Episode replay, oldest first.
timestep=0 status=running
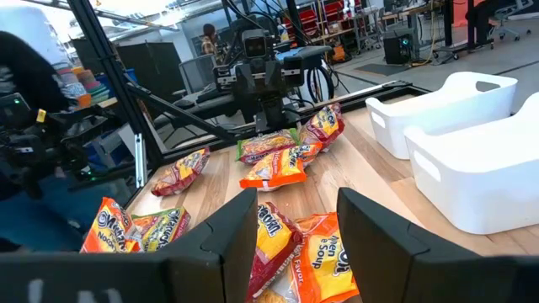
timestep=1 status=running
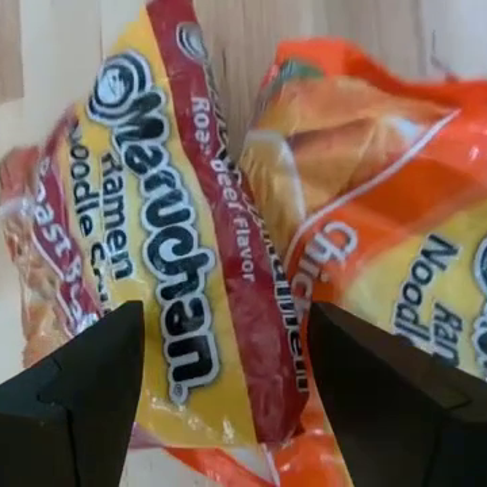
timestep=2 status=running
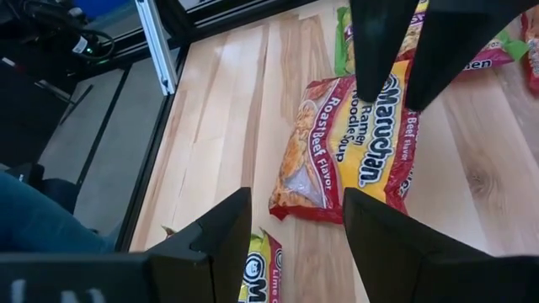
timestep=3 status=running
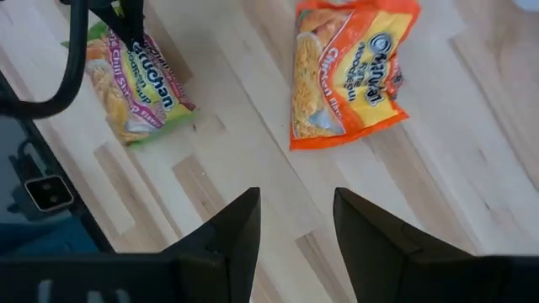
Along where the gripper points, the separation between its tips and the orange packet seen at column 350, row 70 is 15.9 cm.
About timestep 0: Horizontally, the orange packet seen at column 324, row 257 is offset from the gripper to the right.
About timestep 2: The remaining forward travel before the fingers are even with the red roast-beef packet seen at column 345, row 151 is 9.3 cm.
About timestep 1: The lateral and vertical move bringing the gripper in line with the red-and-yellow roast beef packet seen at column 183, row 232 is 1.2 cm to the left and 2.2 cm up.
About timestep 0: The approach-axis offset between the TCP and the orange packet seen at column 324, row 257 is 10.0 cm.
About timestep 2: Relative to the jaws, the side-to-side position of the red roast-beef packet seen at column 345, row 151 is 4.3 cm to the right.
